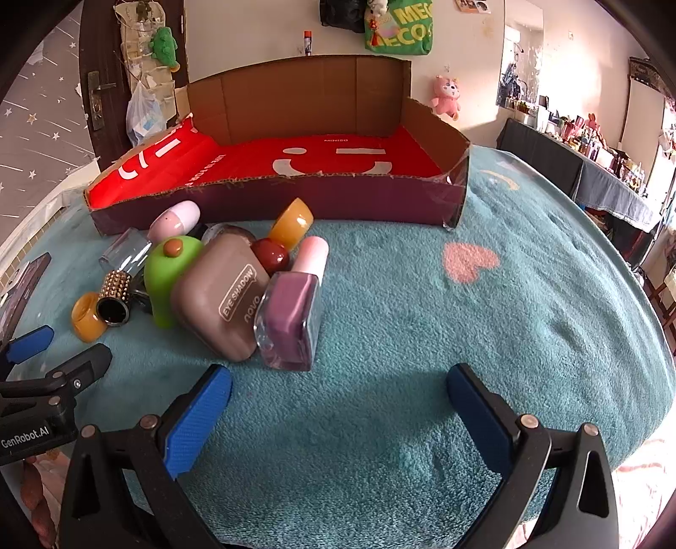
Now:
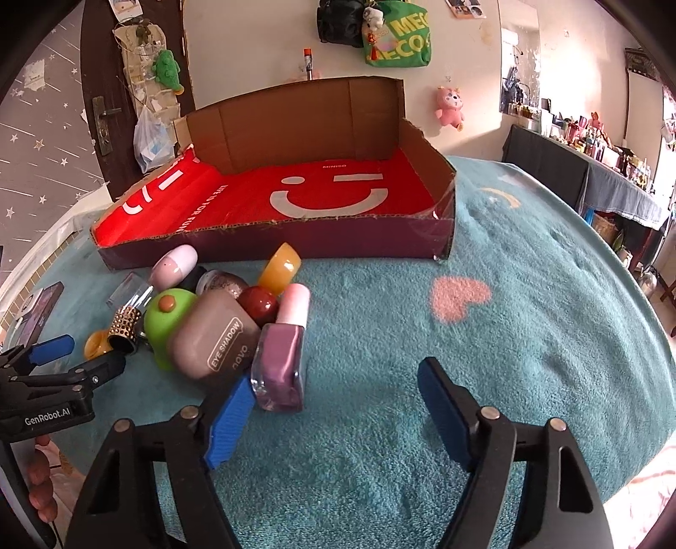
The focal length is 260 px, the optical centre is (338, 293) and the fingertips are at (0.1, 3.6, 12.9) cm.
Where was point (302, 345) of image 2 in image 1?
[313, 294]
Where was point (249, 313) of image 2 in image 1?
[261, 263]
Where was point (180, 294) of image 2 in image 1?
[187, 240]
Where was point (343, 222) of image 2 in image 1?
[359, 180]
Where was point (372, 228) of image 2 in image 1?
[388, 188]
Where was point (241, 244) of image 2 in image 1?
[248, 201]
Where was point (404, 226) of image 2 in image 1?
[418, 189]
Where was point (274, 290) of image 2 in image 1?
[286, 244]
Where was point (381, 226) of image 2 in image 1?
[396, 186]
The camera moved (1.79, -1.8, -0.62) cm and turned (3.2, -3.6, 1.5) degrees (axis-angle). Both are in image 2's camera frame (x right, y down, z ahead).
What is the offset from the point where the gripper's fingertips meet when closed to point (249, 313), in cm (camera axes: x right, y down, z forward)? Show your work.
Same point in image 1: (261, 263)
Lens distortion: too large to triangulate
Depth ≈ 14.5 cm
Right of the camera ≈ -5.2 cm
Down from the camera ≈ 1.2 cm
Offset = (right, down, depth) - fingertips = (-5.2, 1.2, 14.5) - (0.1, 3.6, 12.9) = (-5.3, -2.4, 1.6) cm
Between the fingers? no
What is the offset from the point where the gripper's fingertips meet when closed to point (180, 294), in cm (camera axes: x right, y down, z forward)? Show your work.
Same point in image 1: (187, 240)
Lens distortion: too large to triangulate
Depth ≈ 11.9 cm
Right of the camera ≈ -8.4 cm
Down from the camera ≈ 0.1 cm
Offset = (right, down, depth) - fingertips = (-8.4, 0.1, 11.9) - (0.1, 3.6, 12.9) = (-8.5, -3.5, -1.0) cm
Between the fingers? no
